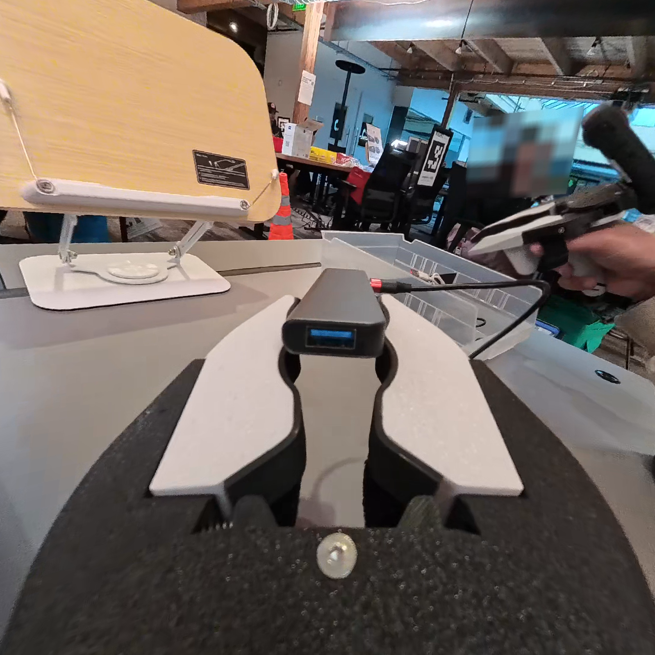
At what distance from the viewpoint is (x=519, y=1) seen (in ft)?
11.008

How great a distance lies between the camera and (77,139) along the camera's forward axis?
32.8cm

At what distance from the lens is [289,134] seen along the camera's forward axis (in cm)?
260.0

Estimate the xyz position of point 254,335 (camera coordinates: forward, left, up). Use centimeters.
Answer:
(10.3, 2.2, -0.2)

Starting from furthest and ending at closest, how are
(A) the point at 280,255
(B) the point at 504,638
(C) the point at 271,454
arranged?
(A) the point at 280,255
(C) the point at 271,454
(B) the point at 504,638

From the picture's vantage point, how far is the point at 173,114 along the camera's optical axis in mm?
388

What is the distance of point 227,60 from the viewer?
43.3 cm

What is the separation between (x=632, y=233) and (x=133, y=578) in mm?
452

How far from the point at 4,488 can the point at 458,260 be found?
23.43 inches

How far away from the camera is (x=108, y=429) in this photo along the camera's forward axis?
252 mm

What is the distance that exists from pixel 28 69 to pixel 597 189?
567 millimetres

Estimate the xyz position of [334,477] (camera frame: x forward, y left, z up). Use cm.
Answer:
(25.0, -0.6, -11.3)

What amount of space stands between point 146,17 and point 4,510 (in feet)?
1.564

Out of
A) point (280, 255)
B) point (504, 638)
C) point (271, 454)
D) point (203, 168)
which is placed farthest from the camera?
point (280, 255)

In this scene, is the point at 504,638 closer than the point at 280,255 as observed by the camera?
Yes

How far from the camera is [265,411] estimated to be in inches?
3.08

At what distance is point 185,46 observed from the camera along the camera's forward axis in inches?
15.66

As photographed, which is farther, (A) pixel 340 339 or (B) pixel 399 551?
(A) pixel 340 339

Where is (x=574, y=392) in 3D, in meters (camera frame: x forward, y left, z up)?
(0.432, -0.336, -0.088)

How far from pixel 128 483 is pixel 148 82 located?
456 millimetres

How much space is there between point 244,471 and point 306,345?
3.4 centimetres

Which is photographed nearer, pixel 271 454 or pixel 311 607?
pixel 311 607

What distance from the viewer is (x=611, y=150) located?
30.4cm
